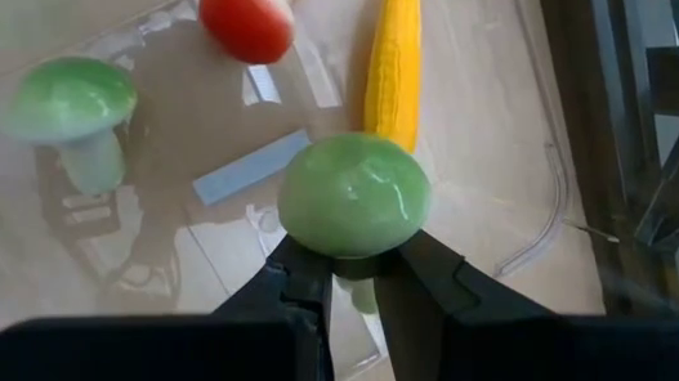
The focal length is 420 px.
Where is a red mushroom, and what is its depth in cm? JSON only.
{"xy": [245, 12], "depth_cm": 10.2}
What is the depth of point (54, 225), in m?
0.123
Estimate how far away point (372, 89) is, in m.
0.129
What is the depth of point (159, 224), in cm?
13.2
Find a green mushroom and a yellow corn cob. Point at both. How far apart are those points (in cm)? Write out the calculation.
Green mushroom: pixel (76, 97), depth: about 9.5 cm
Yellow corn cob: pixel (393, 81), depth: about 12.6 cm
Gap across the image: about 7.9 cm
Depth gap = 12.6 - 9.5 = 3.1 cm
Total distance = sqrt(gap across the image^2 + depth gap^2) = sqrt(7.9^2 + 3.1^2) = 8.5 cm
